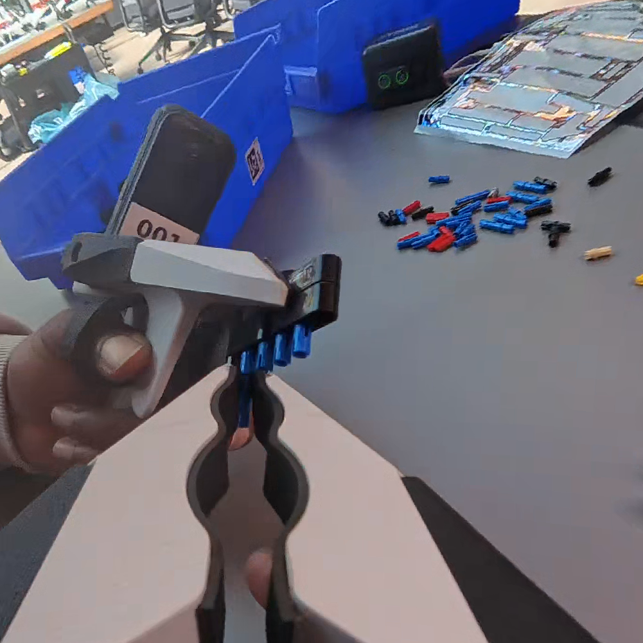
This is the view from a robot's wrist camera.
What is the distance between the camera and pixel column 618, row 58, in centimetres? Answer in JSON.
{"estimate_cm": 49.5}
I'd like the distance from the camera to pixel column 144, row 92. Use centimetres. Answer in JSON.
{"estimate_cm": 65.1}
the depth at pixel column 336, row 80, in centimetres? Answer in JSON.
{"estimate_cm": 62.9}
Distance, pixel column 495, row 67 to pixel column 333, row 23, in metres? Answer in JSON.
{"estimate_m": 0.169}
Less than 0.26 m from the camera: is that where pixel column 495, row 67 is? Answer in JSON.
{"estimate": false}
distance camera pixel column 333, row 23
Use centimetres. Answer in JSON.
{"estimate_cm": 59.5}
